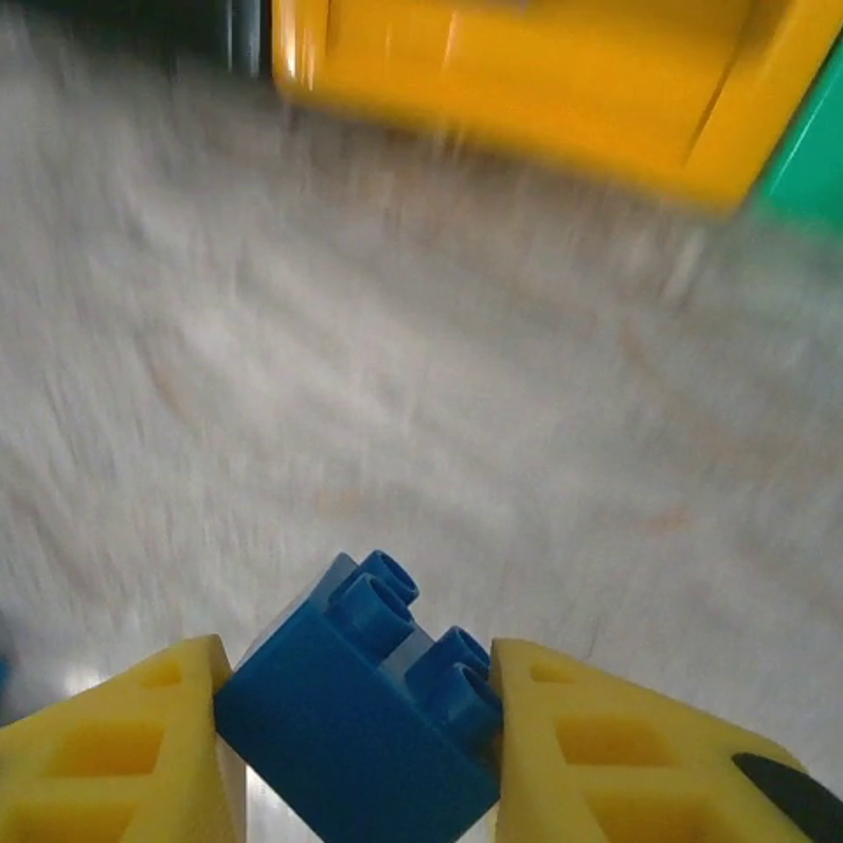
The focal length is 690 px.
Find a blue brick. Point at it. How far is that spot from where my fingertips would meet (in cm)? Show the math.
Where the fingertips would meet: at (361, 682), depth ~ 9.3 cm
Blue brick: at (355, 705), depth ~ 7.8 cm
Forward = object depth - fingertip depth = 7.8 - 9.3 = -1.5 cm
Right of the fingertips ~ -0.1 cm
Down from the fingertips ~ -0.3 cm
Total distance = sqrt(forward**2 + right**2 + down**2) = sqrt((-1.5)**2 + (-0.1)**2 + (-0.3)**2) = 1.5 cm
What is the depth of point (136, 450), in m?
0.203
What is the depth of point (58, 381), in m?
0.211
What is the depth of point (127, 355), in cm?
20.8
